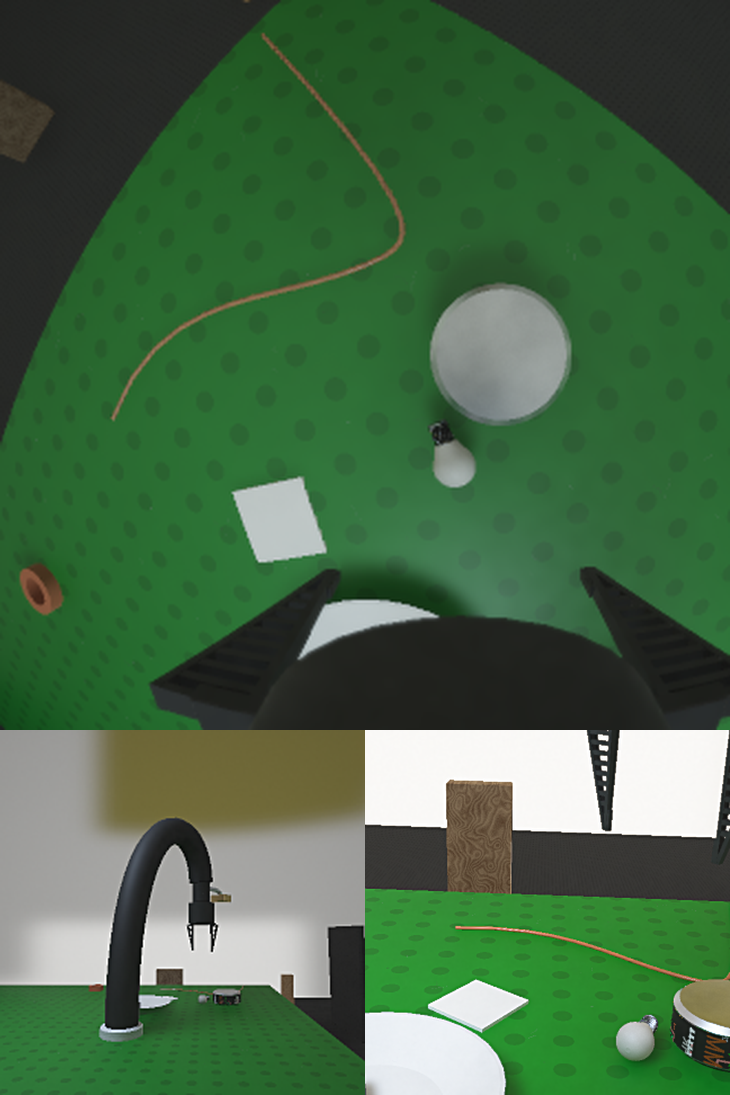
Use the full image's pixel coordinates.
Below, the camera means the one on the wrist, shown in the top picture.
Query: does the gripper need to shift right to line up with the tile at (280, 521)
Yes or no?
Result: no
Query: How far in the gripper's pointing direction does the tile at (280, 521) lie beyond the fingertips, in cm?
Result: Roughly 15.8 cm.
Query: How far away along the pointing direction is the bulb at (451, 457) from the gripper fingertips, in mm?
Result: The bulb at (451, 457) is 136 mm ahead.
